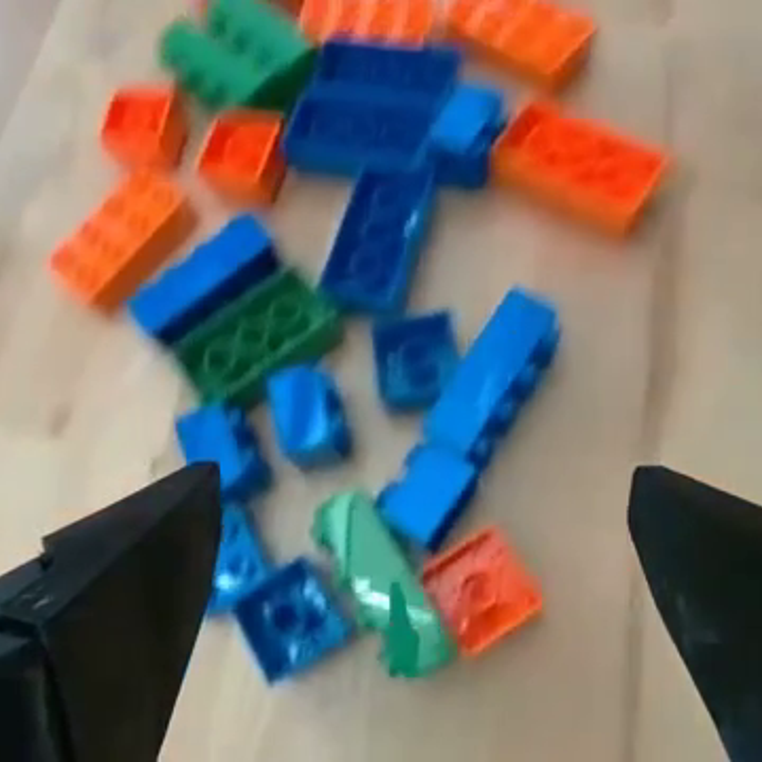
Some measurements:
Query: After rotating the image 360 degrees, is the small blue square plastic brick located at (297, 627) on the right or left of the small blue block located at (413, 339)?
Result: Left.
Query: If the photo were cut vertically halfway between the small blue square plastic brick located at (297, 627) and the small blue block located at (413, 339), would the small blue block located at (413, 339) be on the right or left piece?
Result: Right.
